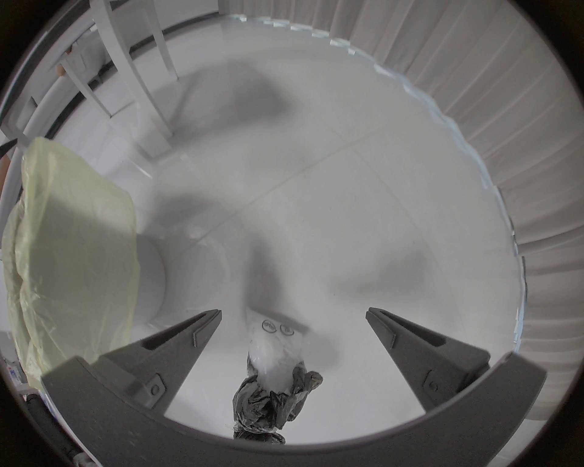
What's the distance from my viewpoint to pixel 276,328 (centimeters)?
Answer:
It's about 21.2cm away.
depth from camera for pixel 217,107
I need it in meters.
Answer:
0.328m or so.
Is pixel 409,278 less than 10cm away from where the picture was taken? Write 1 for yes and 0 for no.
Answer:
0
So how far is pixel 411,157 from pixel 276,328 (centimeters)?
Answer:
About 53.1cm.
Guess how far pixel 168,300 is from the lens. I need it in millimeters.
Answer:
The depth is 230mm.
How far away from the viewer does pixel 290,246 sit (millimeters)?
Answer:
Maybe 270mm.
